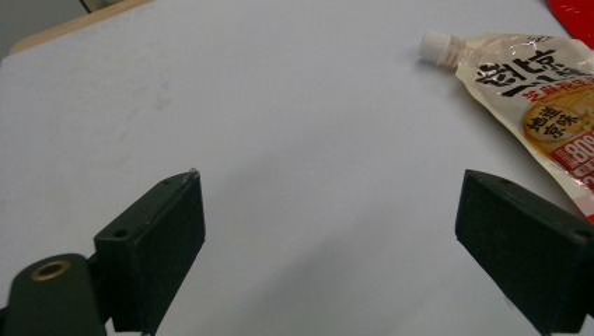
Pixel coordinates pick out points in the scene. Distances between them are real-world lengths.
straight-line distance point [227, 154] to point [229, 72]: 8.6 cm
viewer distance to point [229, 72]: 24.4 cm
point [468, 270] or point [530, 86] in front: Point [468, 270]
